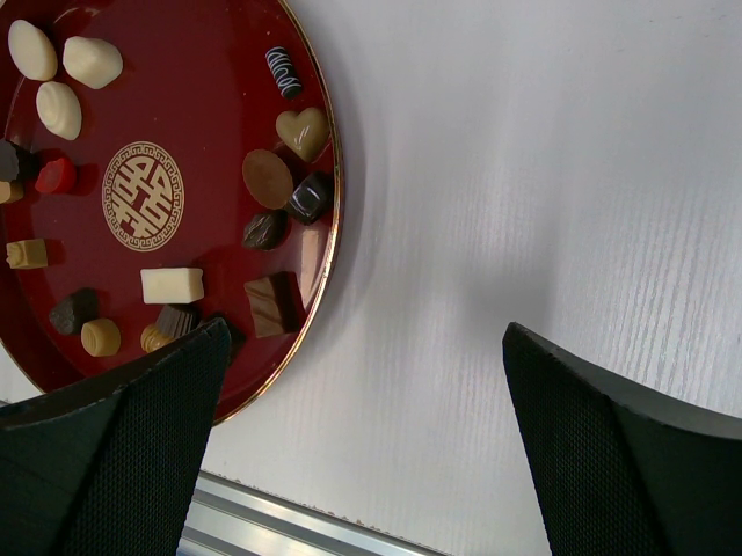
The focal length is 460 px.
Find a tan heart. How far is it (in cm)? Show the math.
Pixel: (305, 132)
Endpoints: (286, 112), (324, 145)
Apparent size = √((324 - 286)² + (145 - 112)²) = 50 px
Real size ≈ 2.6 cm
Depth = focal length · real size / apparent size = 460 · 2.6 / 50 = 23.9 cm
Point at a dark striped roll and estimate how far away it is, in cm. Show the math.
Pixel: (279, 63)
Endpoints: (273, 48), (294, 96)
Apparent size = √((294 - 273)² + (96 - 48)²) = 52 px
Real size ≈ 2.8 cm
Depth = focal length · real size / apparent size = 460 · 2.8 / 52 = 24.8 cm
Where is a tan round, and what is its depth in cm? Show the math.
Pixel: (143, 180)
Endpoints: (143, 141), (143, 250)
Apparent size = 250 - 141 = 109 px
Real size ≈ 6.9 cm
Depth = focal length · real size / apparent size = 460 · 6.9 / 109 = 29.1 cm
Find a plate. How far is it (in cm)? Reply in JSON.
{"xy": [194, 101], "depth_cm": 27.0}
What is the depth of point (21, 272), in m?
0.338
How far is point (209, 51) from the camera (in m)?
0.263
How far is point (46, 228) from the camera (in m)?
0.325
